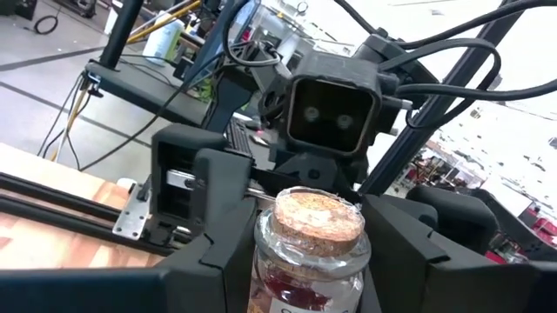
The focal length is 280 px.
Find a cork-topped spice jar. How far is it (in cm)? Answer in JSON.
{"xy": [314, 247], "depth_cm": 7.8}
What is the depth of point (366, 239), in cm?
9.1
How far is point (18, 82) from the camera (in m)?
2.44
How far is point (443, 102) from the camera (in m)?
0.54
